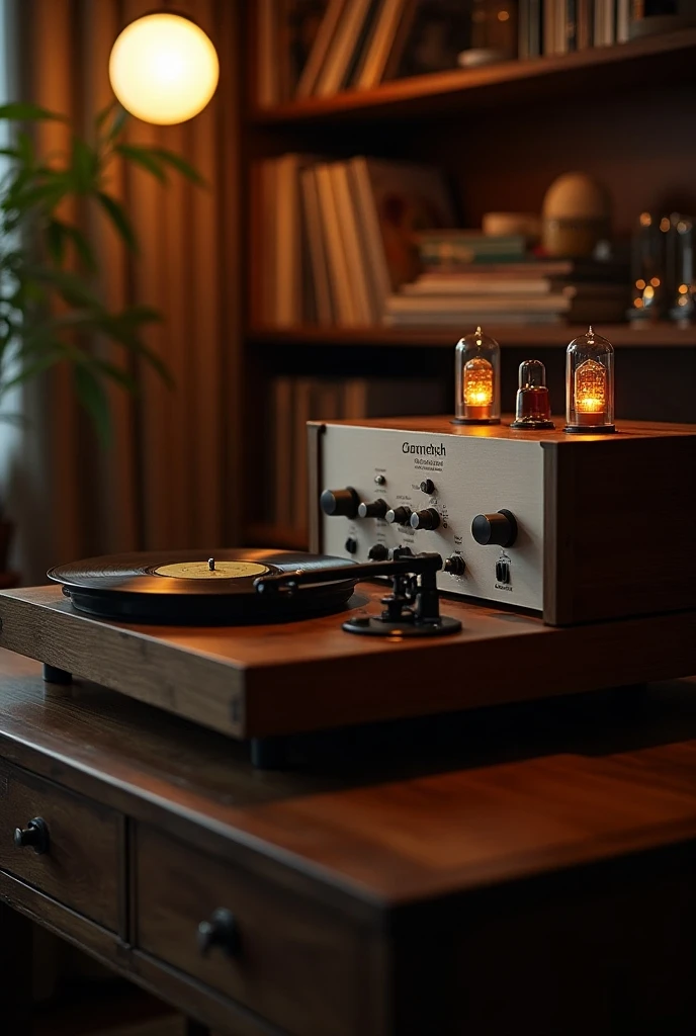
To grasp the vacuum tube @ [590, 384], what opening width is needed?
0.05 m
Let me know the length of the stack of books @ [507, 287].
0.34 m
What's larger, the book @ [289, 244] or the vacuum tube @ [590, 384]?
the book
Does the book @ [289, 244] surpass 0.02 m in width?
yes
